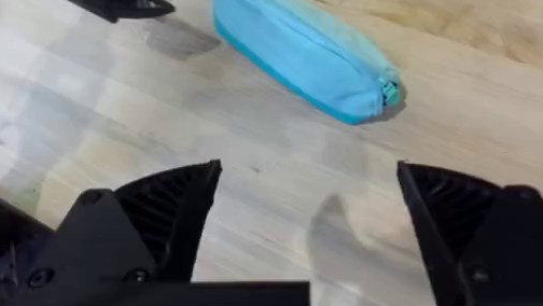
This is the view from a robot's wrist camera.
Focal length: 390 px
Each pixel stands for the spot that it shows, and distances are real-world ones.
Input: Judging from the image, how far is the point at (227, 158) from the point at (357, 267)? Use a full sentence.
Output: The 3D distance between the point at (227, 158) and the point at (357, 267) comes to 18.4 centimetres.
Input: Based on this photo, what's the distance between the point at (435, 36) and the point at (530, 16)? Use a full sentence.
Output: The distance from the point at (435, 36) to the point at (530, 16) is 9.7 centimetres.
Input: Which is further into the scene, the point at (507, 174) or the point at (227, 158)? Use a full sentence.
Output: Between the point at (507, 174) and the point at (227, 158), the object deeper in the scene is the point at (227, 158).
